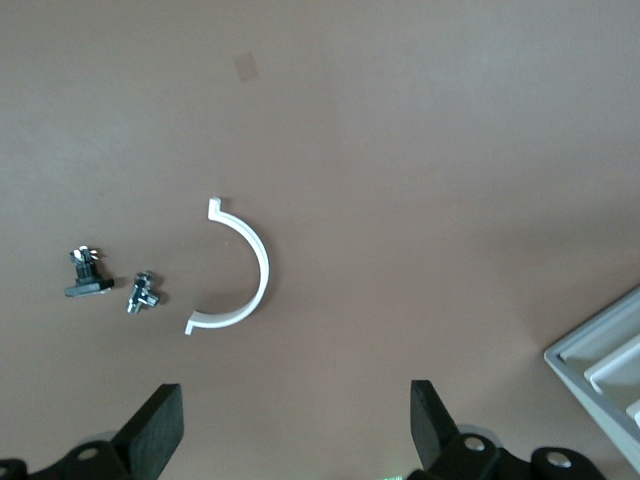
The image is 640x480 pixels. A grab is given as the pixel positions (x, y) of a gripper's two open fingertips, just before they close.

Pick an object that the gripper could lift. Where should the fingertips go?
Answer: [[253, 279], [274, 284]]

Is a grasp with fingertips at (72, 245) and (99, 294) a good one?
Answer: Yes

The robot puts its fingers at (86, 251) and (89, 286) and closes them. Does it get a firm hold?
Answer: No

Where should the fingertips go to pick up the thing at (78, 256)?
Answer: [[75, 243], [102, 294]]

